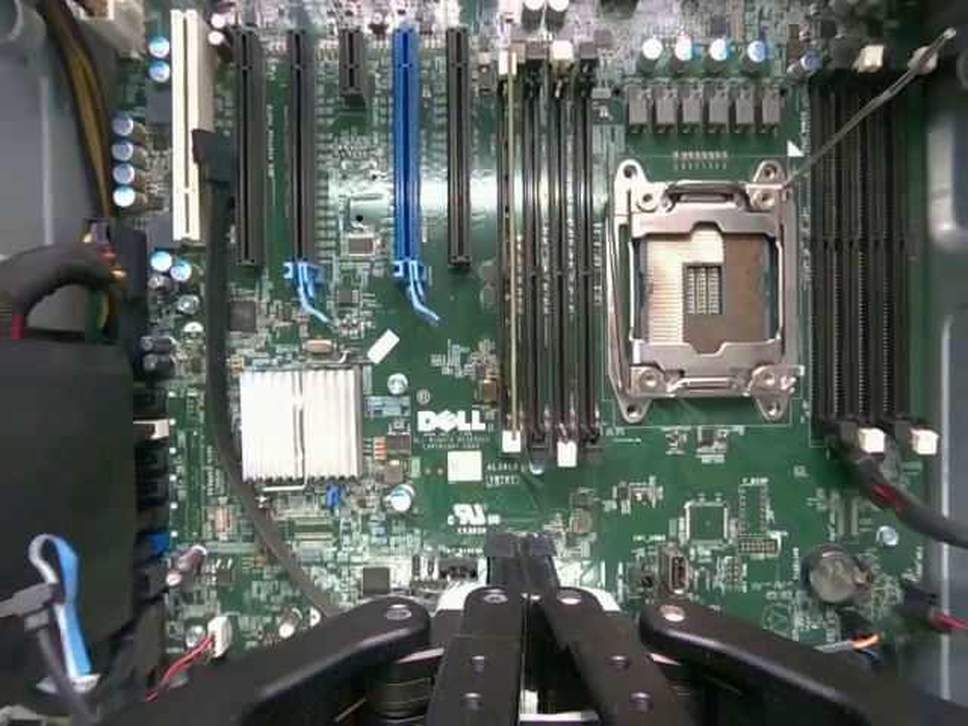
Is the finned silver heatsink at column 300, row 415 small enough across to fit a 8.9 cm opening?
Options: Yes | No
Yes
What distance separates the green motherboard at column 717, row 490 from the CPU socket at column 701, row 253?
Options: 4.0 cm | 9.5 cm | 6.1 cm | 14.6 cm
9.5 cm
